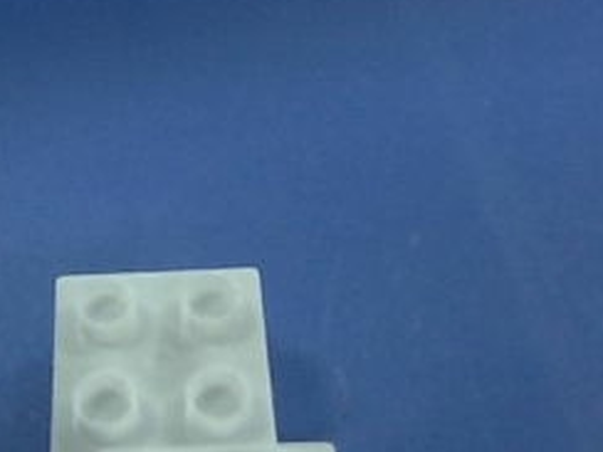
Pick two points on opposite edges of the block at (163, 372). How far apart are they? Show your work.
Real size ≈ 3.2 cm
Edge pixels: (55, 378), (268, 367)
Apparent size = √((268 − 55)² + (378 − 367)²) = 213 px
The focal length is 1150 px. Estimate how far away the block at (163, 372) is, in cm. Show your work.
Distance from the camera = focal length × real size / apparent size = 1150 × 3.2 / 213 = 17.3 cm
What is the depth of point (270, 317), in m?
0.201
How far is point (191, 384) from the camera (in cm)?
16.9
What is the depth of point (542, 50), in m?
0.238
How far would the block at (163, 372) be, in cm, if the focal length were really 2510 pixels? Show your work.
Distance from the camera = focal length × real size / apparent size = 2510 × 3.2 / 213 = 37.7 cm
